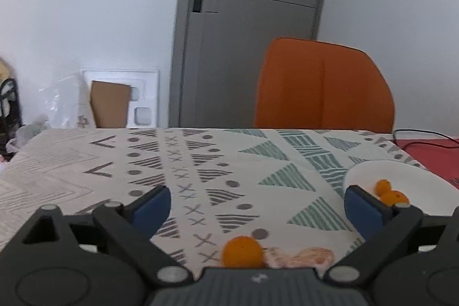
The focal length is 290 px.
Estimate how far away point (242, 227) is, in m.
0.30
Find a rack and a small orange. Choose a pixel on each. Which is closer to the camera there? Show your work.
Rack: at (16, 103), depth ≈ 130.6 cm
Small orange: at (242, 251), depth ≈ 23.8 cm
Depths: 23.8 < 130.6
Closer: small orange
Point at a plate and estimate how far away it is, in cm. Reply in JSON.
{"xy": [431, 183], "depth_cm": 38.6}
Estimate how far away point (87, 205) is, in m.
0.28
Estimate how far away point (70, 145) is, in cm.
38.8
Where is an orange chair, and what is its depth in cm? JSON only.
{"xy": [322, 84], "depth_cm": 86.7}
